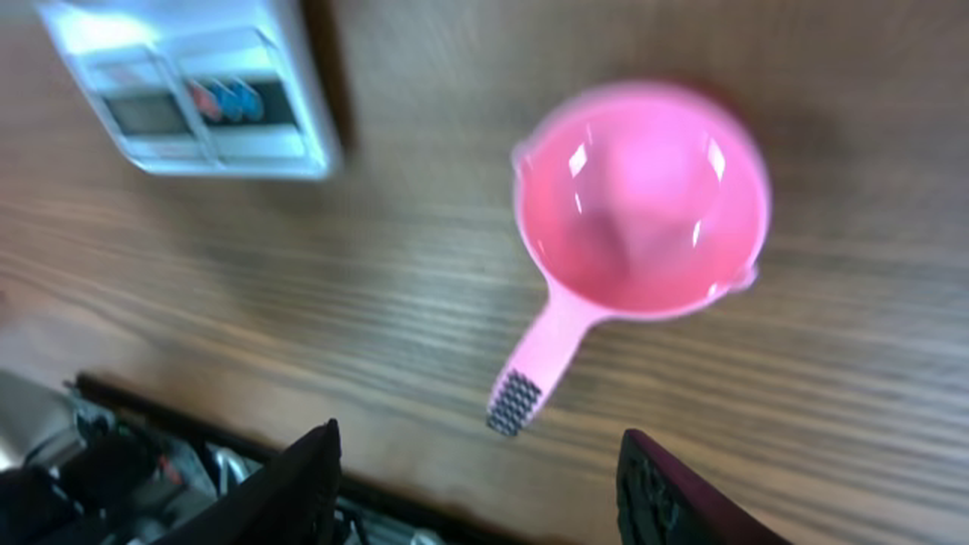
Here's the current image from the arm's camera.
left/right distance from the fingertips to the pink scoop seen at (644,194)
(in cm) 5.4 cm right.
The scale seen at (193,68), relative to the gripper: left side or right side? Left.
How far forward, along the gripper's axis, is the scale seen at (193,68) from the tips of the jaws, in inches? 6.4 in.
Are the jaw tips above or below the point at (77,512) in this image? Above.
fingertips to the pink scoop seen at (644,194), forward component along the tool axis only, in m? 0.086 m.
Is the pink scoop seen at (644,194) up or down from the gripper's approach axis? Up.
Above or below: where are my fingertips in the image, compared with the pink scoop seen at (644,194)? Below.
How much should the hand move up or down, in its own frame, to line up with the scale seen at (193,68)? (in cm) 6.3 cm up.
